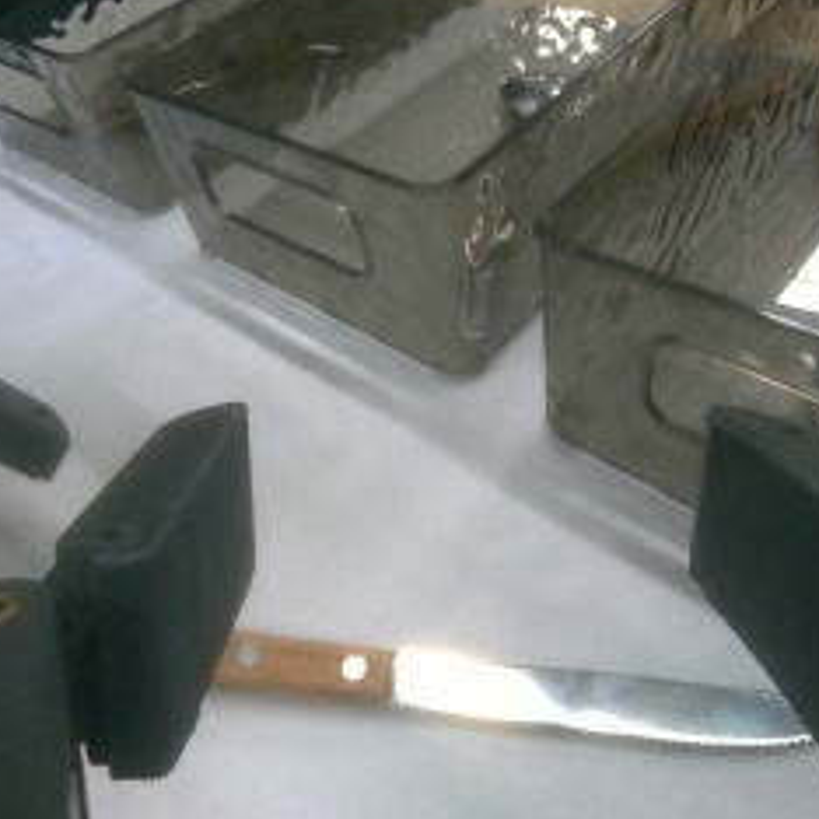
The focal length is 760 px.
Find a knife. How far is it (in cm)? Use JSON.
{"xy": [414, 677], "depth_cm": 19.2}
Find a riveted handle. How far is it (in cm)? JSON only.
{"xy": [267, 663], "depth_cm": 19.1}
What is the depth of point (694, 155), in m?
0.237
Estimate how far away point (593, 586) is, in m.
0.202
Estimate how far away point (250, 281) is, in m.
0.310
